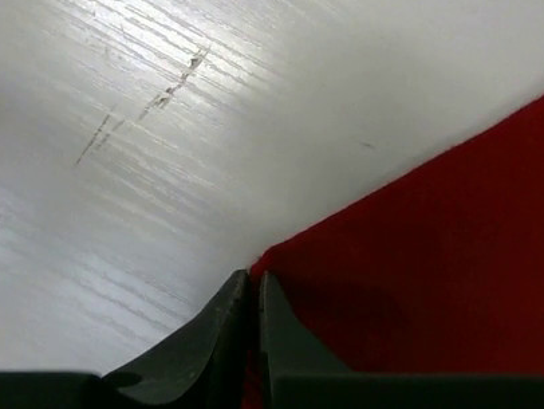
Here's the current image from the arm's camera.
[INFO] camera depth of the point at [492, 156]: 140 mm
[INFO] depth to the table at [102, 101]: 142 mm
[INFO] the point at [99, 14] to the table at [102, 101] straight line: 22 mm
